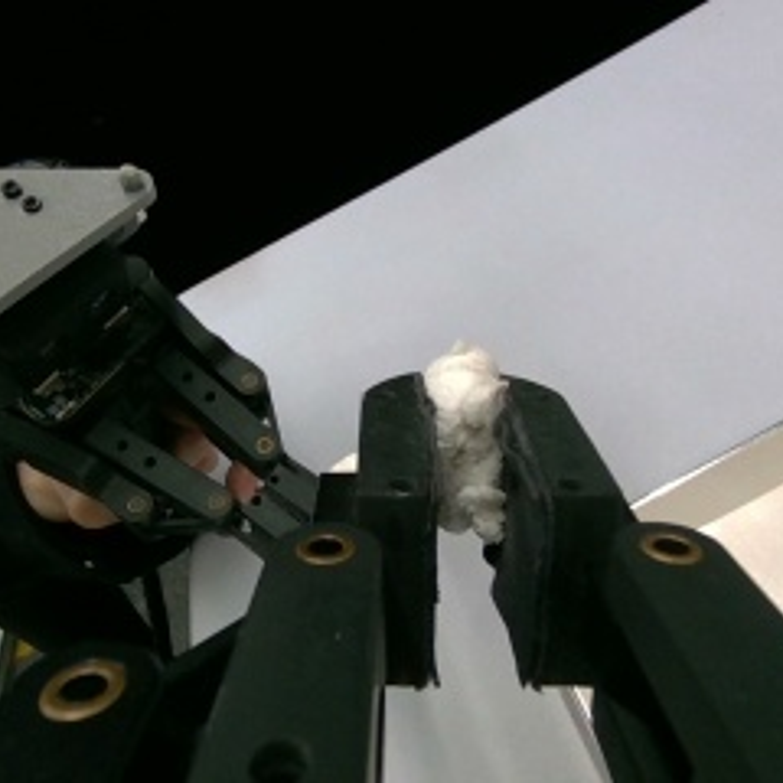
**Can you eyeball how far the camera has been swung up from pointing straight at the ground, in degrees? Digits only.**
52

